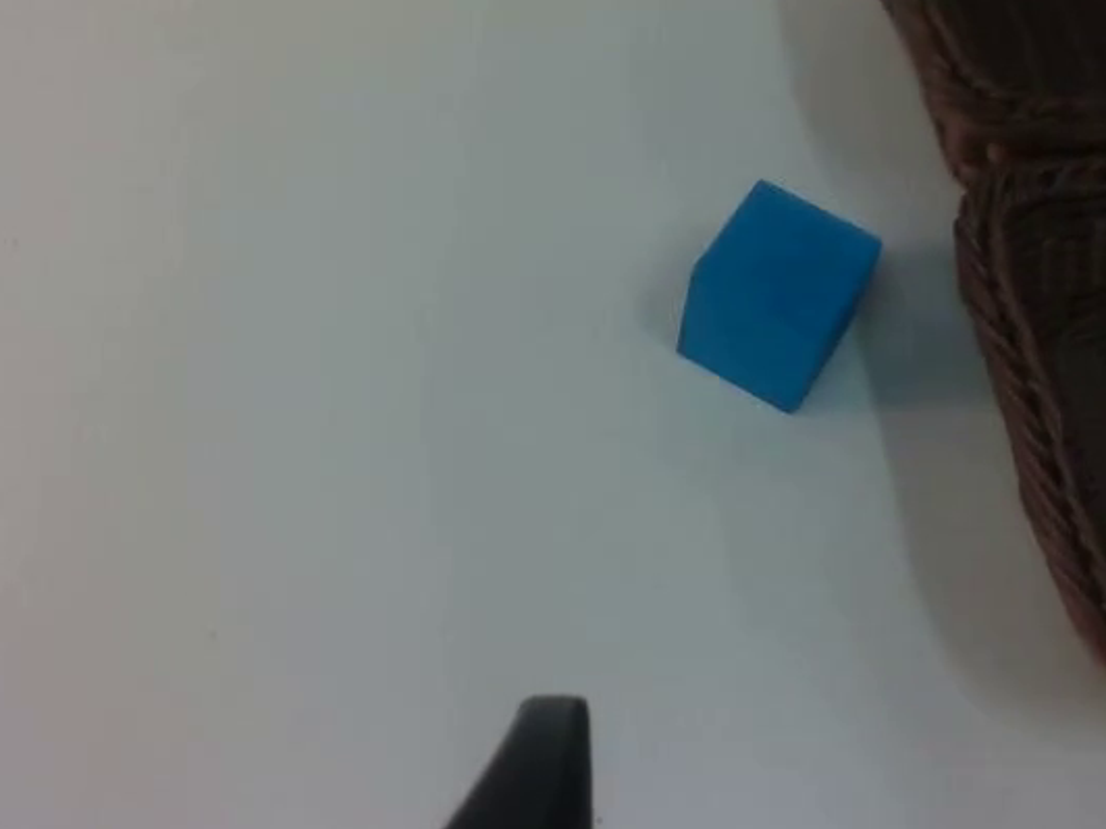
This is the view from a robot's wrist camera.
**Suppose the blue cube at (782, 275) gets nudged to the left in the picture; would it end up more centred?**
Yes

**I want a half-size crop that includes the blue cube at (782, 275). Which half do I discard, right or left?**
Left

